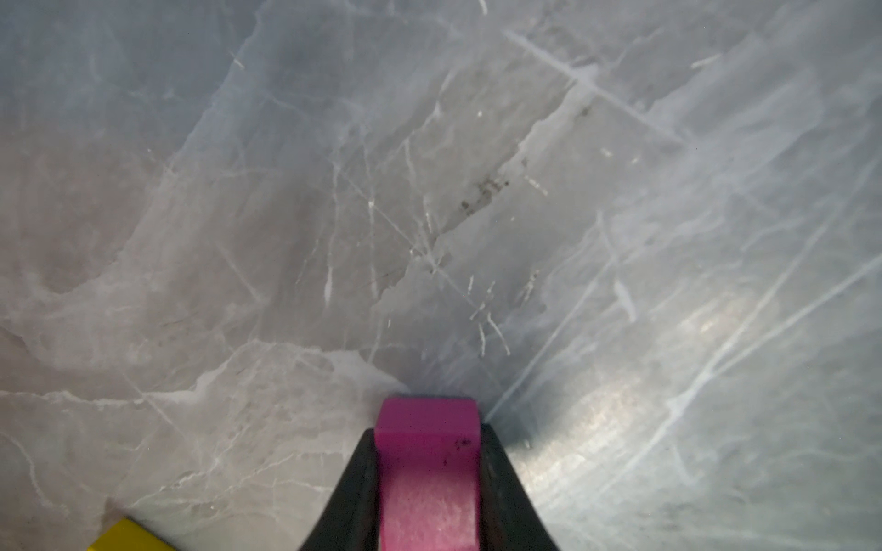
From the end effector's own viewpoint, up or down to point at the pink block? Shift up, then it points at the pink block.
